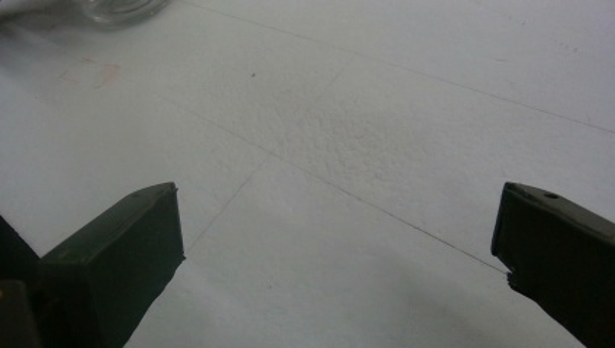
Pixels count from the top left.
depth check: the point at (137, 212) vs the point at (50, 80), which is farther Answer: The point at (50, 80)
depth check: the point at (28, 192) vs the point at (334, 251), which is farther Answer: The point at (28, 192)
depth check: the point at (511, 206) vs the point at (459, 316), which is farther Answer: The point at (459, 316)
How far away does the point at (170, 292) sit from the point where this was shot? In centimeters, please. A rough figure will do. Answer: 14 centimetres
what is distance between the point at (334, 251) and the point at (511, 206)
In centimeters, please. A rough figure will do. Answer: 8 centimetres
